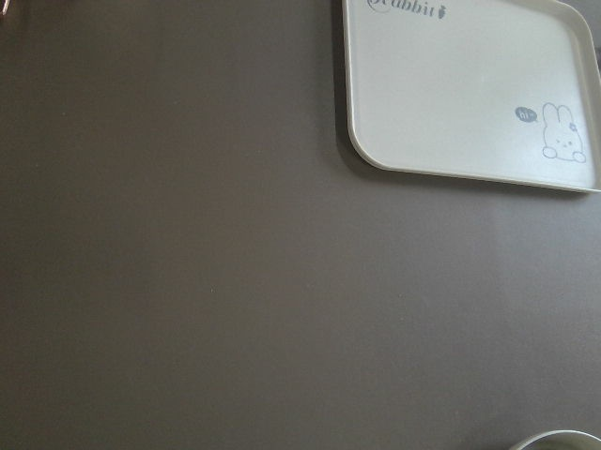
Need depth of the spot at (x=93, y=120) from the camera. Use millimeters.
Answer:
About 293 millimeters
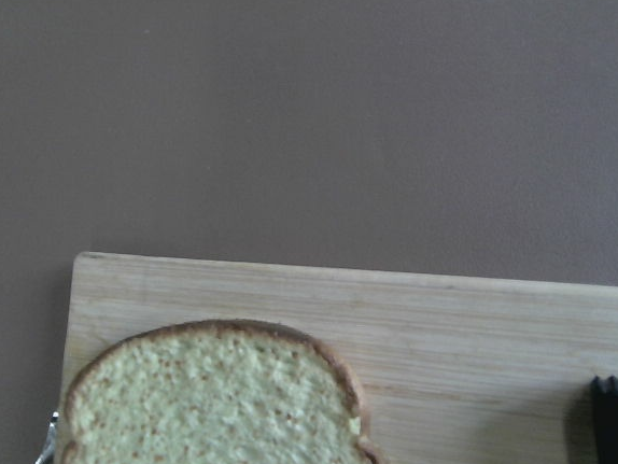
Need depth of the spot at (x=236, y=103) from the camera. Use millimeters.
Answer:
About 210 millimeters
